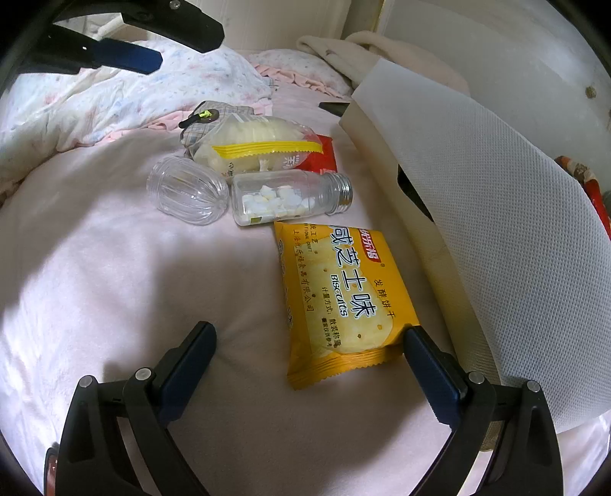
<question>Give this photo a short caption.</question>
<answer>Snack packet between gripper jaws</answer>
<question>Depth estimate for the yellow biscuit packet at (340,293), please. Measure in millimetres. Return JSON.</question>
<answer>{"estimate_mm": 121}</answer>
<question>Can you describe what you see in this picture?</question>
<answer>My gripper is open around a yellow biscuit packet on a pale pink sheet, with a clear jar of white pieces, other packets and a large white box-like object nearby.</answer>
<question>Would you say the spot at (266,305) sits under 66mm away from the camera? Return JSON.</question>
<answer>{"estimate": false}</answer>
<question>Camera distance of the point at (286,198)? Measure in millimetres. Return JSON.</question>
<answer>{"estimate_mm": 150}</answer>
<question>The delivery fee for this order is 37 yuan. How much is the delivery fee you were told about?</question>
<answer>The delivery fee is 37 yuan.</answer>
